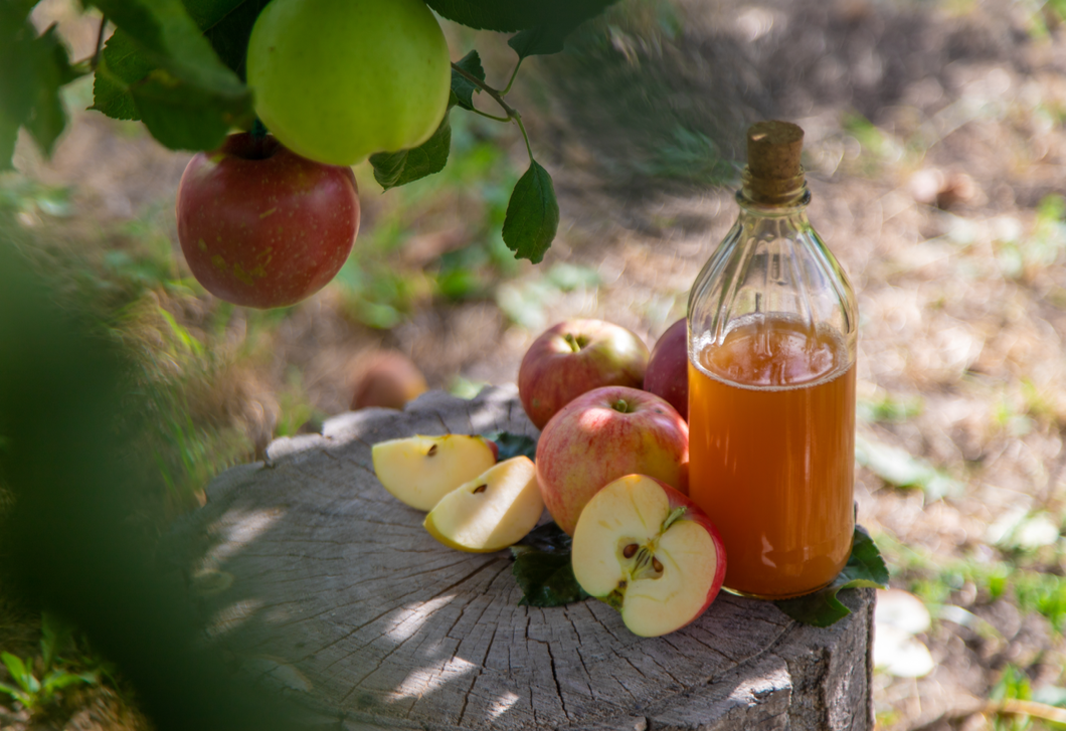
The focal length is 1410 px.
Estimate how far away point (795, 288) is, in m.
0.670
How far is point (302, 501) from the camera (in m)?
0.818
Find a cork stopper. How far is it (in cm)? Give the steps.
Location: (774, 161)
Edge pixels: (771, 202), (775, 120)
Span in pixels = sqrt((775 - 771)^2 + (202 - 120)^2) = 82 px
True span: about 3.7 cm
Depth = focal length * true span / span in pixels = 1410 * 3.7 / 82 = 63.6 cm
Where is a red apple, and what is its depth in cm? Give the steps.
Location: (265, 220)
Edge pixels: (176, 206), (353, 237)
Span in pixels = sqrt((353 - 176)^2 + (237 - 206)^2) = 180 px
True span: about 6.4 cm
Depth = focal length * true span / span in pixels = 1410 * 6.4 / 180 = 50.1 cm
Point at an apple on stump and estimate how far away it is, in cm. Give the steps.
Location: (647, 555)
Edge pixels: (596, 494), (698, 615)
Span in pixels = sqrt((698 - 596)^2 + (615 - 494)^2) = 158 px
True span: about 7.5 cm
Depth = focal length * true span / span in pixels = 1410 * 7.5 / 158 = 66.9 cm
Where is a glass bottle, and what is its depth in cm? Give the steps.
Location: (775, 384)
Edge pixels: (768, 122), (778, 598)
Span in pixels = sqrt((778 - 768)^2 + (598 - 122)^2) = 476 px
True span: about 22.5 cm
Depth = focal length * true span / span in pixels = 1410 * 22.5 / 476 = 66.6 cm
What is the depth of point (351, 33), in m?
0.413
